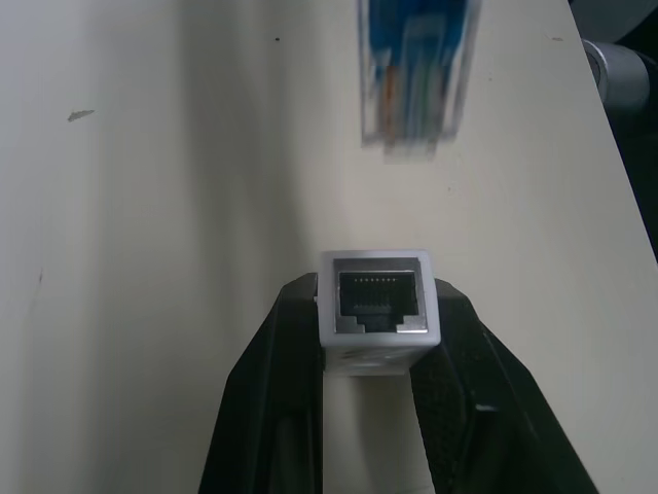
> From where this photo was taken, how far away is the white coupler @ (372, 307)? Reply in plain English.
The white coupler @ (372, 307) sits 7.4 centimetres from the camera.
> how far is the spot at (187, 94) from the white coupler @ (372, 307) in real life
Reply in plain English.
The distance from the white coupler @ (372, 307) to the spot at (187, 94) is 9.7 centimetres.
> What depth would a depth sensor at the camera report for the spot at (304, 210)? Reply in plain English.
Seen from the camera, the spot at (304, 210) lies at a depth of 11.5 centimetres.
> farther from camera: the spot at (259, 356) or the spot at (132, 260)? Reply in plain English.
Of the spot at (259, 356) and the spot at (132, 260), the one with the larger depth is the spot at (132, 260).
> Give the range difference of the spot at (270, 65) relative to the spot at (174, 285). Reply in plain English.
The range offset of the spot at (270, 65) beyond the spot at (174, 285) is 2.9 centimetres.
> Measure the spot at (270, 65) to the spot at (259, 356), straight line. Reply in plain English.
The real-world distance between the spot at (270, 65) and the spot at (259, 356) is approximately 10.5 centimetres.
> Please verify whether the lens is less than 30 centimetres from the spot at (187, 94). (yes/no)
yes
